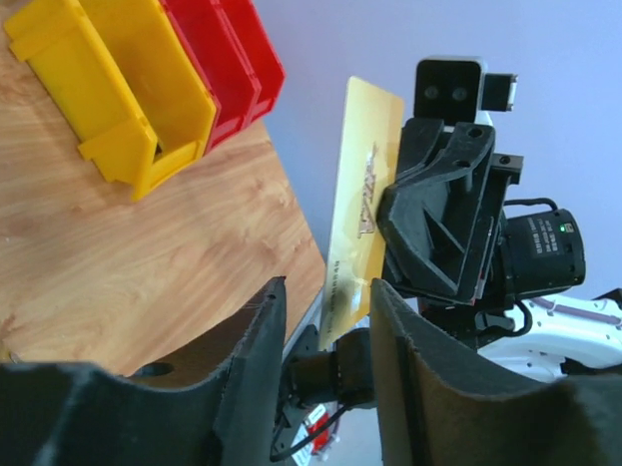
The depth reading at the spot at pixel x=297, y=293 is 659 millimeters.
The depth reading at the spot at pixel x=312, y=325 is 662 millimeters.
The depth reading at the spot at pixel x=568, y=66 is 617 millimeters.
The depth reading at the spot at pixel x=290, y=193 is 743 millimeters.
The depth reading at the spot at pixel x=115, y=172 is 391 millimeters.
